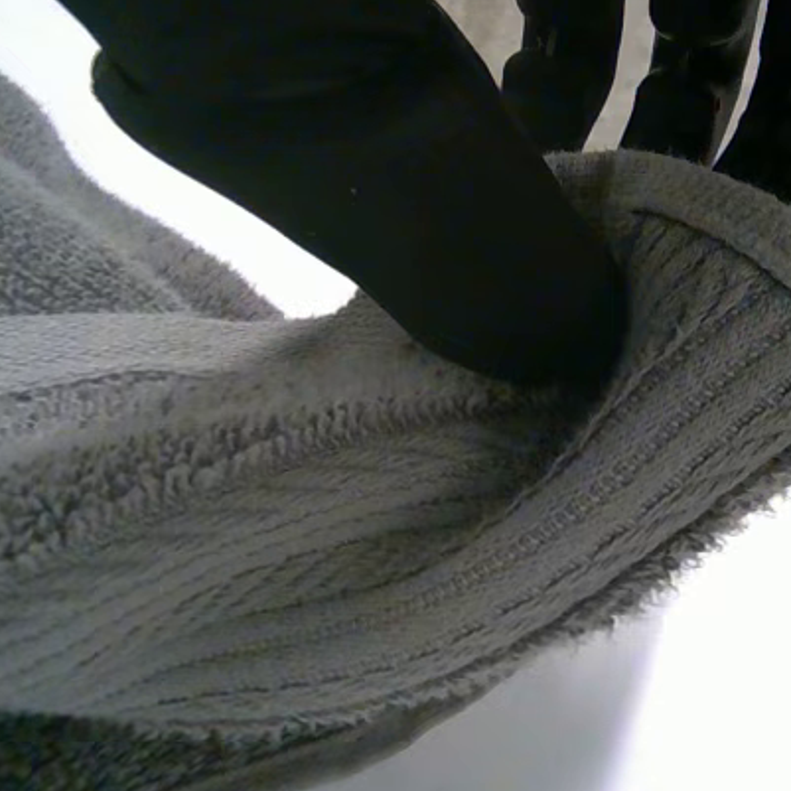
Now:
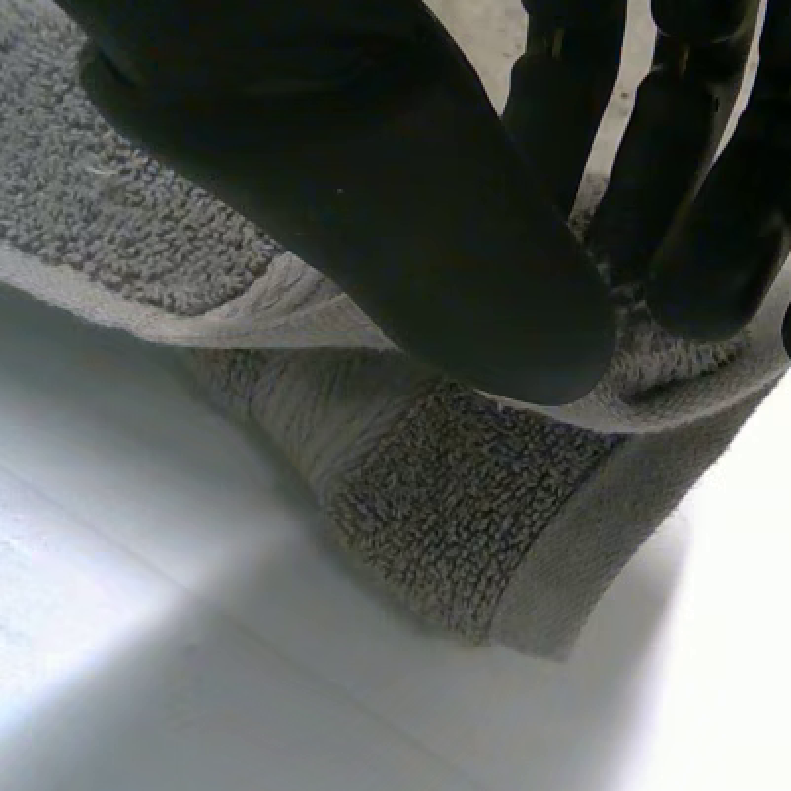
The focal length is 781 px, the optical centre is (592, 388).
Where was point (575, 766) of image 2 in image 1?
out of view
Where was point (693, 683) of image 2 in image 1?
out of view
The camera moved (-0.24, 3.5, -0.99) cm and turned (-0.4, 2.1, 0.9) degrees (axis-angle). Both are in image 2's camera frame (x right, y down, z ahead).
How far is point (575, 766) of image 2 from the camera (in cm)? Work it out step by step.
In image 1: out of view, so can't triangulate
Depth ≈ 16.9 cm
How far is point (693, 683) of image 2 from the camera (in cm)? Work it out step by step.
In image 1: out of view, so can't triangulate
Depth ≈ 20.7 cm
